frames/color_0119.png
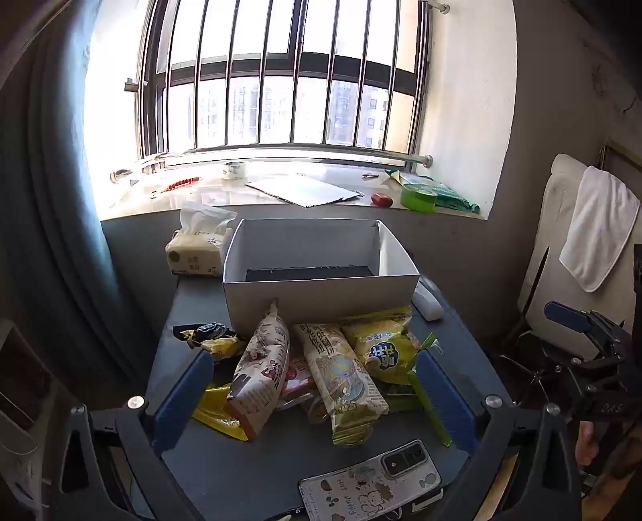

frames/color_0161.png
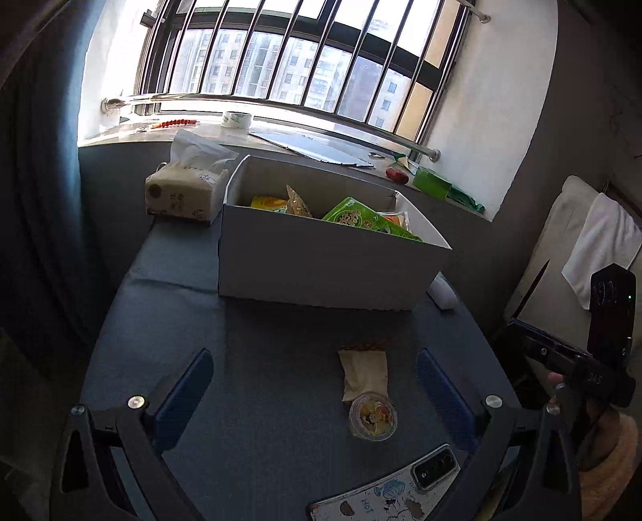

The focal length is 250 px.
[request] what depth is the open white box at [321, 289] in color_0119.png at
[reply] Close to 33.5 cm.
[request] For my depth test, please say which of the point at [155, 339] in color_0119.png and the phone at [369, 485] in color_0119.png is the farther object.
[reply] That's the point at [155, 339] in color_0119.png.
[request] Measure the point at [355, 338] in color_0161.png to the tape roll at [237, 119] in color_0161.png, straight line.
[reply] Best guess: 66.5 cm.
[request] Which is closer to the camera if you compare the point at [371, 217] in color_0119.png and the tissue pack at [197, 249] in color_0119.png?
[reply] The tissue pack at [197, 249] in color_0119.png, I think.
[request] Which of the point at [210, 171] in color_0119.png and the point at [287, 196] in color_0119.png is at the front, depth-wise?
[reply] The nearer one is the point at [287, 196] in color_0119.png.
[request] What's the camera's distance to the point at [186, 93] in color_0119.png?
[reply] It's 66.5 cm away.
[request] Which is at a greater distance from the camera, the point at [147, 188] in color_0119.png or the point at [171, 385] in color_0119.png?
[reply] I'd go with the point at [147, 188] in color_0119.png.
